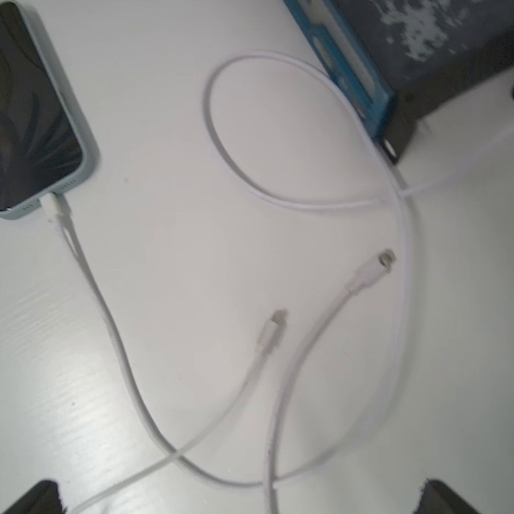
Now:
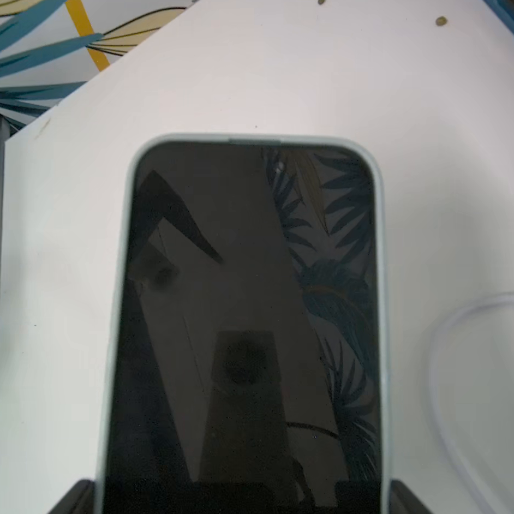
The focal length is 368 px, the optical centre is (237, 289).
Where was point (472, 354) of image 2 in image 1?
[215, 139]
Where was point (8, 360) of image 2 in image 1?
out of view
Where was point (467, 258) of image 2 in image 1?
[213, 81]
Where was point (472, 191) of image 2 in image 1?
[217, 38]
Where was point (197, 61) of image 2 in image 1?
out of view
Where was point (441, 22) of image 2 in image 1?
out of view
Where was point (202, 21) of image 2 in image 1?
out of view
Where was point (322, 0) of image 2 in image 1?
out of view
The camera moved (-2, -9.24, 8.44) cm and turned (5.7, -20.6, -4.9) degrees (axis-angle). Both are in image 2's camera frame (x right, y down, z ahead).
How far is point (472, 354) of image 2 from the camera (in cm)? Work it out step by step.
In image 1: (215, 139)
Lens distortion: small, but non-square pixels can throw off triangulation
Depth by eye ≈ 15.8 cm
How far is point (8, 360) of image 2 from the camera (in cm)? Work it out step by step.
In image 1: out of view, so can't triangulate
Depth by eye ≈ 27.7 cm
